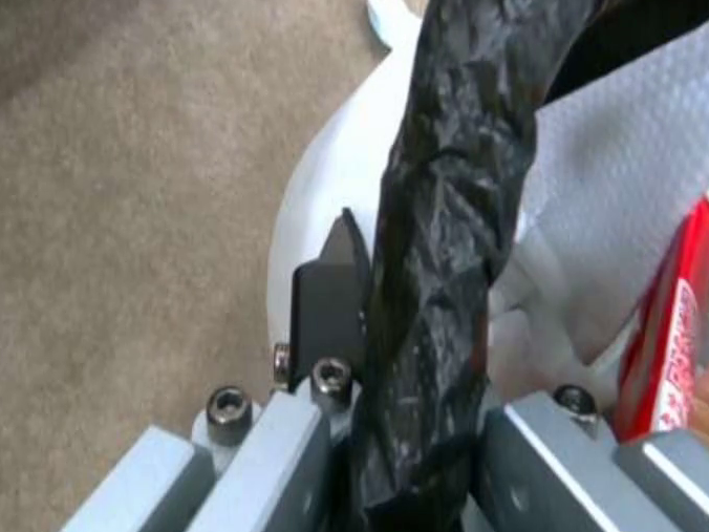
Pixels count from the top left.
From the lens, point column 2, row 380 is about 0.37 metres away.
The z-distance from the camera to point column 146, row 80 is 0.49 metres.
The photo places point column 21, row 2 at a depth of 0.46 metres.
Point column 188, row 254 has a depth from the camera of 0.46 metres.
With point column 326, row 300 set to zero depth, point column 89, row 61 sits at 0.36 metres.
The distance of point column 188, row 254 from point column 2, row 380 is about 0.16 metres.
Measured from the camera, point column 185, row 261 is 0.46 metres away.
